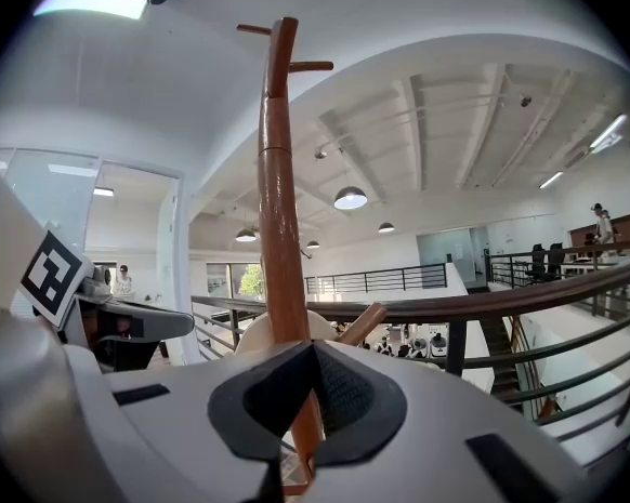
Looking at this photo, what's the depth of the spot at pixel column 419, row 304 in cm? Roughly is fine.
49 cm.
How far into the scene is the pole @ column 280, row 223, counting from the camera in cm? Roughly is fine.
12 cm.
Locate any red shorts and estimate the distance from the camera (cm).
Not in view.
